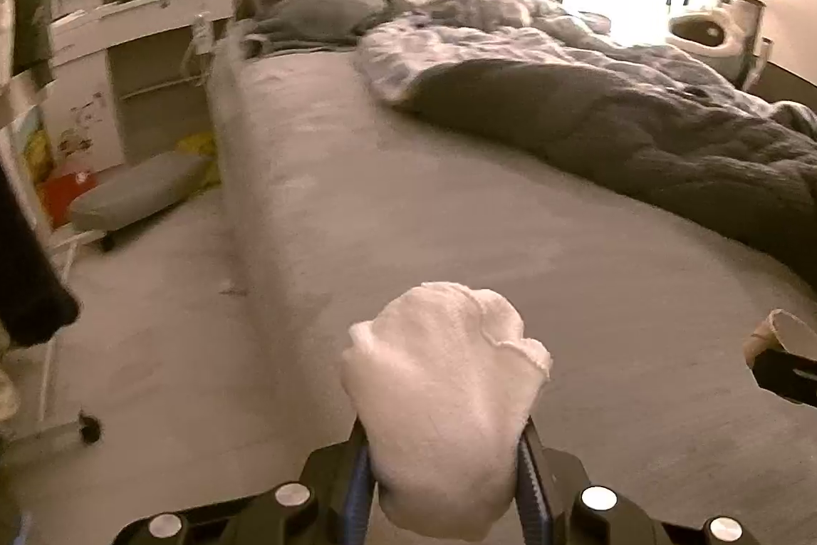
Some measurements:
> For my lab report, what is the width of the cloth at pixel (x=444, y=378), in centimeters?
4.8 cm
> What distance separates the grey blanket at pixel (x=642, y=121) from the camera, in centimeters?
43.1 cm
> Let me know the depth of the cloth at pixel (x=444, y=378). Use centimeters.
11.1 cm
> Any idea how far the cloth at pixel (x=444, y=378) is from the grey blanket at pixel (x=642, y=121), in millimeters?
452 mm
